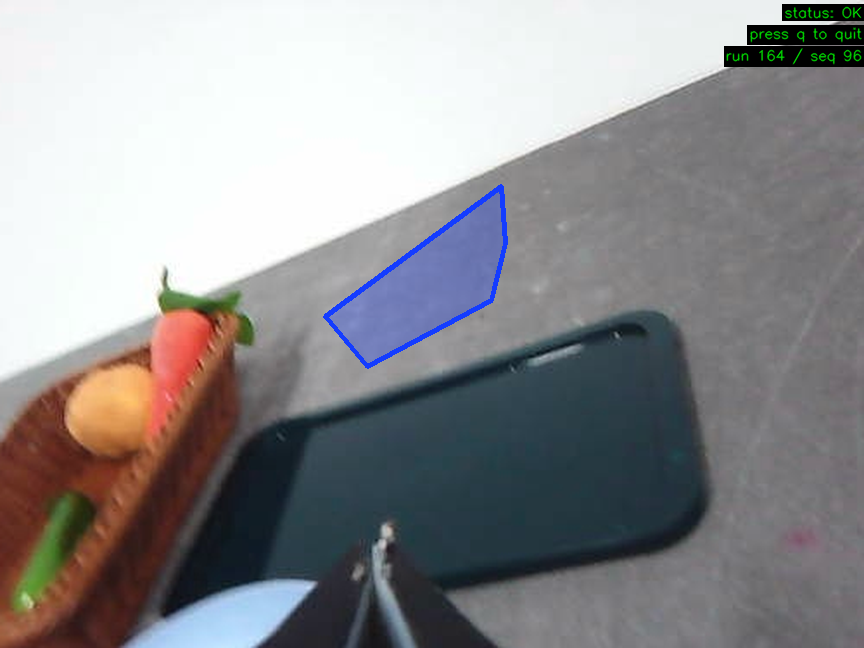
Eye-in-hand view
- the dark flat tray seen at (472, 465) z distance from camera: 0.377 m
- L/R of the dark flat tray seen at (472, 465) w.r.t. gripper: right
